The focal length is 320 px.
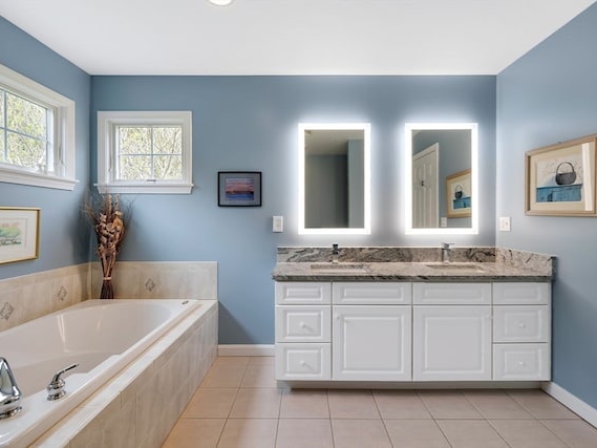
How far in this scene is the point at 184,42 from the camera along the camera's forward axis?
2181 millimetres

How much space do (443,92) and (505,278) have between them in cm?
155

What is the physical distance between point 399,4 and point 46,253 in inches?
109

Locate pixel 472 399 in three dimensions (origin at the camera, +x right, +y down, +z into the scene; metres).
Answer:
(1.12, 1.13, 2.05)

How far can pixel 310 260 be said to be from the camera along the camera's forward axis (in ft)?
8.63

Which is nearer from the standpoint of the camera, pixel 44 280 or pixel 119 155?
pixel 44 280

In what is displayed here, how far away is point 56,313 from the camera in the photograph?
2.25m

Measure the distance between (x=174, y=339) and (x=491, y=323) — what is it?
1.96m

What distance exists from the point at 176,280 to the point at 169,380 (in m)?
1.07

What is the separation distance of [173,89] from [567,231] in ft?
9.84

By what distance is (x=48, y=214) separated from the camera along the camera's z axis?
2.28 m

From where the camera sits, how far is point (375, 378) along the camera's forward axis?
81.5 inches

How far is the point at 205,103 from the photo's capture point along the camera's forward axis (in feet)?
8.78

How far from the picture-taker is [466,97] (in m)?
2.62

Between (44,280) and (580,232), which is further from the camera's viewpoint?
(44,280)

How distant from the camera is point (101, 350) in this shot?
2.27m

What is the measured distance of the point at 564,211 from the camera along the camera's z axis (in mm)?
1905

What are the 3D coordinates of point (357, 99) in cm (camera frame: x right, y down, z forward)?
(49, -103, 264)

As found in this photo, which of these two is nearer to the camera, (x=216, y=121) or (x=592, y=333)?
(x=592, y=333)

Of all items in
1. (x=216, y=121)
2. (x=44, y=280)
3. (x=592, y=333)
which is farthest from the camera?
(x=216, y=121)

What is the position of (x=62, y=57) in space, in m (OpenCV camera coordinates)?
(-1.73, -1.23, 2.39)

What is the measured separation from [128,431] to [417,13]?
2550 millimetres

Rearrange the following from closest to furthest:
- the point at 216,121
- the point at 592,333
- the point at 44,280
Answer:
the point at 592,333 < the point at 44,280 < the point at 216,121
